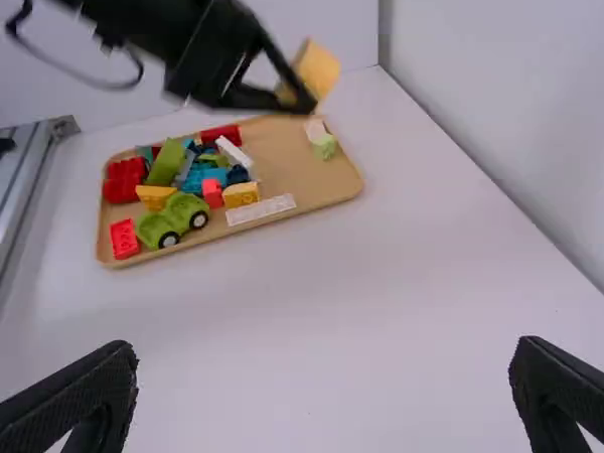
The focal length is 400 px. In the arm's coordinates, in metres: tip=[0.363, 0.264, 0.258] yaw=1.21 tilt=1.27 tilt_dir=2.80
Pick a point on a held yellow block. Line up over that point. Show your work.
Held yellow block: at (319, 67)
Spot straight below the gripper: below the image
Gap right in the image ≈ -0.007 m
Gap up in the image ≈ 0.243 m
Image right, in the arm's axes = (cos(yaw), sin(yaw)) = (cos(1.21), sin(1.21)) = (0.353, 0.936)
Image up, in the arm's axes = (-sin(yaw), cos(yaw)) = (-0.936, 0.353)
Move = gap right × image right + gap up × image up = -0.007 × (0.353, 0.936) + 0.243 × (-0.936, 0.353) = (-0.230, 0.079) m
Goal = tip + move = (0.363, 0.264) + (-0.230, 0.079) = (0.133, 0.343) m
Distance to move = √((-0.230)² + 0.079²) = 0.243 m
Lined up before the move (within 0.02 m)? 0.243 ≥ 0.02, so no
